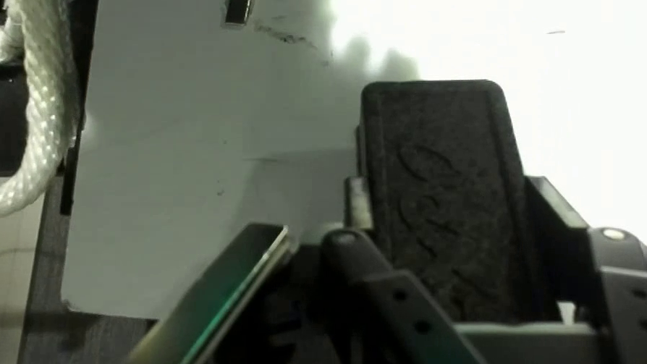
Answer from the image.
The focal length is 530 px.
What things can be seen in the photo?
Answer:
Black block, gripper, white surface, white rope
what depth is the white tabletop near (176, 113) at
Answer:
roughly 25 centimeters
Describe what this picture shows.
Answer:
A dark gripper is around a black rectangular block with faint markings over a white surface, with a thick white rope at the upper left.
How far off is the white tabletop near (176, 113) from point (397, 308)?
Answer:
roughly 18 centimeters
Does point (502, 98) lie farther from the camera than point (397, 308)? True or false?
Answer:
true
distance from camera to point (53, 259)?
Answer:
roughly 135 centimeters
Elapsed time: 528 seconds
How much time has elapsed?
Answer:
528 seconds
